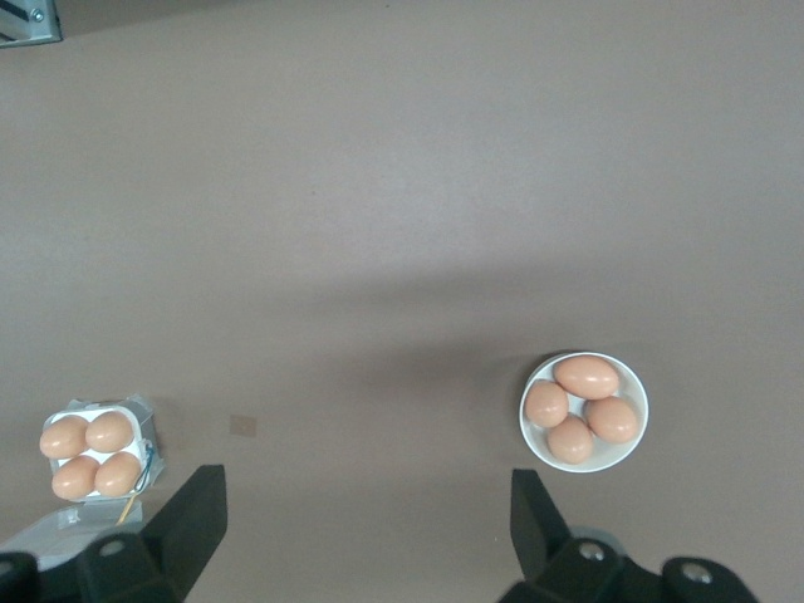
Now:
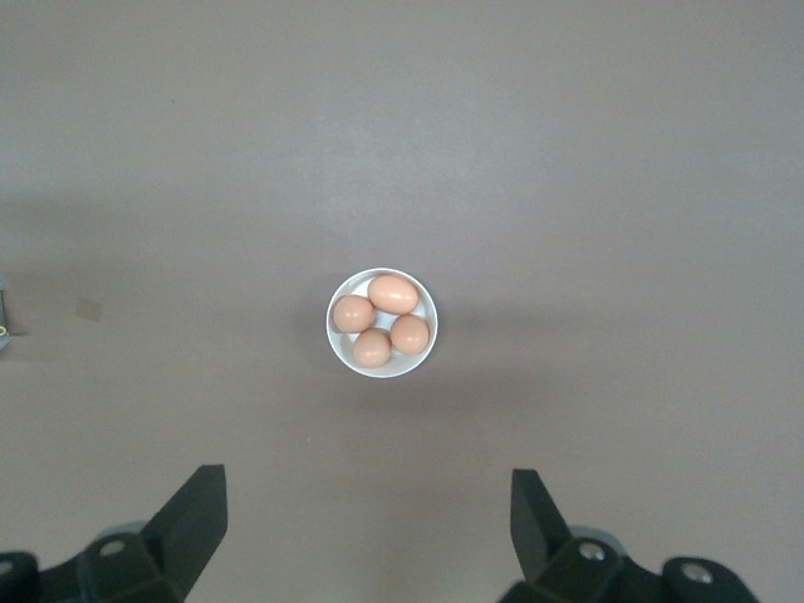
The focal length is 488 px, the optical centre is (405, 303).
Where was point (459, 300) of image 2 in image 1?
[654, 370]
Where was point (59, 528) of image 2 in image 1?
out of view
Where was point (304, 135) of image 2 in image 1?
[463, 210]
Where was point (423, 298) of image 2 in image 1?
[626, 377]
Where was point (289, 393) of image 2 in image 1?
[470, 492]
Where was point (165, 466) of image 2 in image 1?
[340, 582]
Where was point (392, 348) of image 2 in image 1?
[595, 437]
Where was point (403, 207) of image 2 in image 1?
[582, 276]
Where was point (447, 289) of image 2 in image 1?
[640, 359]
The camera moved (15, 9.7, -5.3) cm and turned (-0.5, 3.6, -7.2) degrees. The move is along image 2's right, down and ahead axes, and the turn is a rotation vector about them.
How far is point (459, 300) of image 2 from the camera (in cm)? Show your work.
In image 1: (654, 370)
Lens distortion: small
Corrected for the turn = (654, 370) rotated by (0.5, -3.6, 7.2) degrees = (607, 392)
Shift in x = 607 − 459 = 148 px
Pixels from centre = 607 − 405 = 202 px
Depth = (focal length × move right − pixels from centre × move ahead) / shift = (488 × 15 − 202 × (-5.3)) / 148 = (7320 − (-1070.6)) / 148 = 8390.6 / 148 = 56.7 cm
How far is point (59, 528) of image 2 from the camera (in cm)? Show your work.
In image 1: out of view, so can't triangulate
Depth by eye ≈ 61.4 cm
